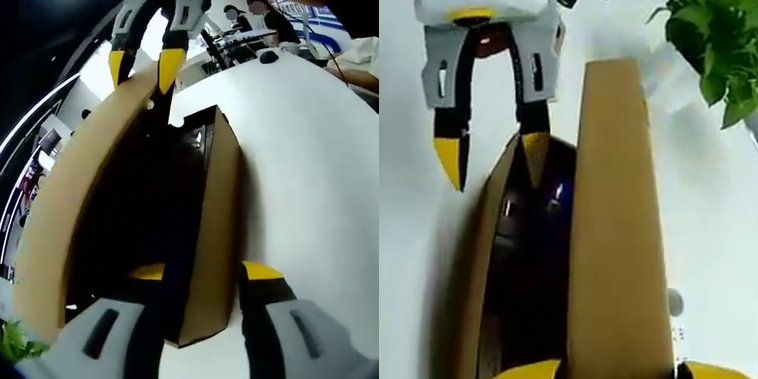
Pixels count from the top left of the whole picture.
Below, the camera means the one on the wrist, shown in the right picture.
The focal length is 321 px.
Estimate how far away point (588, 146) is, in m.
0.171
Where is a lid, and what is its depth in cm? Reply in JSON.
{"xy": [617, 231], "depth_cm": 14.1}
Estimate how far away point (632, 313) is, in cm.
12.1
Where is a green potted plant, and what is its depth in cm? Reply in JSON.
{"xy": [731, 41], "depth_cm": 48.8}
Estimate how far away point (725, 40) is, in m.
0.488
